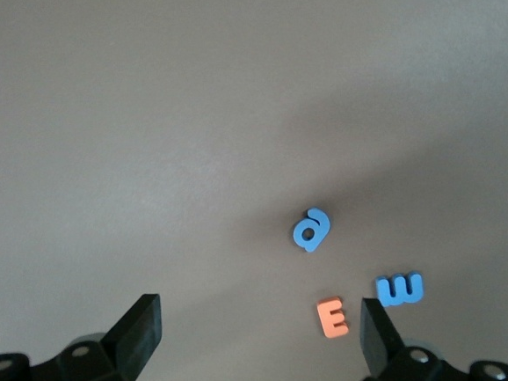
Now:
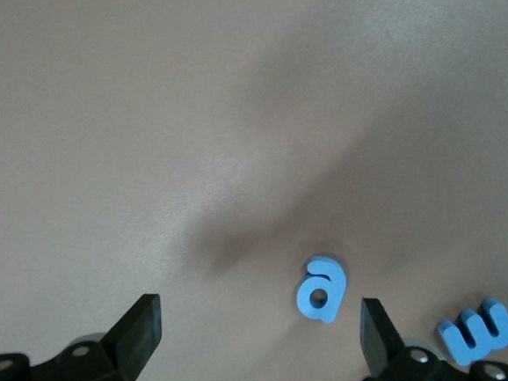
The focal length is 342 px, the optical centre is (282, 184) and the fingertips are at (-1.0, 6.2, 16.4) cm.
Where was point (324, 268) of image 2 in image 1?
[318, 216]
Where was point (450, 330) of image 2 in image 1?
[383, 282]
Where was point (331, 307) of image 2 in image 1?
[314, 242]
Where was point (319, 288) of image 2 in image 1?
[310, 227]
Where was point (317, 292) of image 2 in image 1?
[308, 230]
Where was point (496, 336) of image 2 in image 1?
[409, 294]
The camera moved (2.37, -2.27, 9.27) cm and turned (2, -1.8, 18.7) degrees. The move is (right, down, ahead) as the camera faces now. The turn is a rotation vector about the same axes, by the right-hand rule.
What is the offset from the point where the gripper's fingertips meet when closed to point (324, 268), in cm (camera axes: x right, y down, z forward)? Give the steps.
Same point in image 1: (318, 216)
Lens distortion: small
Corrected for the turn = (318, 216) rotated by (-2, 1.8, -18.7) degrees = (339, 213)
Parallax in y = 213 - 268 = -55 px
Pixels from centre = 213 - 184 = 29 px
Depth = (focal length * move down - pixels from centre * move ahead) / parallax = (342 * (-2.27) - 29 * 9.27) / (-55) = (-776.34 - 268.83) / (-55) = -1045.17 / (-55) = 19.0 cm
Right of the camera = (x - centre x) * depth / focal length = (324 - 282) * 19.0 / 342 = 2.3 cm
Down from the camera = (y - centre y) * depth / focal length = (268 - 184) * 19.0 / 342 = 4.7 cm
Offset = (right, down, depth) - fingertips = (2.3, 4.7, 19.0) - (-1.0, 6.2, 16.4) = (3.3, -1.5, 2.6) cm
Is that point where the fingertips would close? no
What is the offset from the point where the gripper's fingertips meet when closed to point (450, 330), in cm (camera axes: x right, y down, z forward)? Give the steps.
Same point in image 1: (383, 282)
Lens distortion: small
Corrected for the turn = (383, 282) rotated by (-2, 1.8, -18.7) degrees = (424, 256)
Parallax in y = 256 - 330 = -74 px
Pixels from centre = 256 - 184 = 72 px
Depth = (focal length * move down - pixels from centre * move ahead) / parallax = (342 * (-2.27) - 72 * 9.27) / (-74) = (-776.34 - 667.44) / (-74) = -1443.78 / (-74) = 19.5 cm
Right of the camera = (x - centre x) * depth / focal length = (450 - 282) * 19.5 / 342 = 9.6 cm
Down from the camera = (y - centre y) * depth / focal length = (330 - 184) * 19.5 / 342 = 8.3 cm
Offset = (right, down, depth) - fingertips = (9.6, 8.3, 19.5) - (-1.0, 6.2, 16.4) = (10.6, 2.1, 3.1) cm
Is that point where the fingertips would close? no
